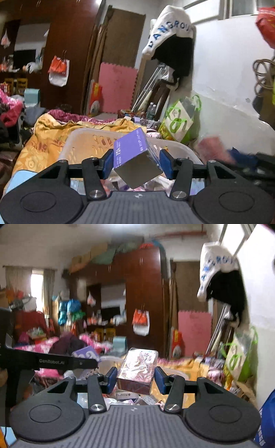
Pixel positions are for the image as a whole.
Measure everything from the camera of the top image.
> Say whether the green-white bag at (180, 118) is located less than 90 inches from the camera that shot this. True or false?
true
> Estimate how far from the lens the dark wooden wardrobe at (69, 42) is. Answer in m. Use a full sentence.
The distance from the camera to the dark wooden wardrobe at (69, 42) is 1.882 metres.
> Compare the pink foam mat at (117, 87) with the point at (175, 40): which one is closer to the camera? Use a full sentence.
Between the pink foam mat at (117, 87) and the point at (175, 40), the lens is nearest to the point at (175, 40).
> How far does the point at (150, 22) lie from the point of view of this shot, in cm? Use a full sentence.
From the lens, the point at (150, 22) is about 255.0 centimetres away.
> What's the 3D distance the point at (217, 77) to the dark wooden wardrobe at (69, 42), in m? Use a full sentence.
The distance of the point at (217, 77) from the dark wooden wardrobe at (69, 42) is about 2.136 metres.
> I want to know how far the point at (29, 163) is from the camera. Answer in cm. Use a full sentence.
The camera is separated from the point at (29, 163) by 55.8 centimetres.
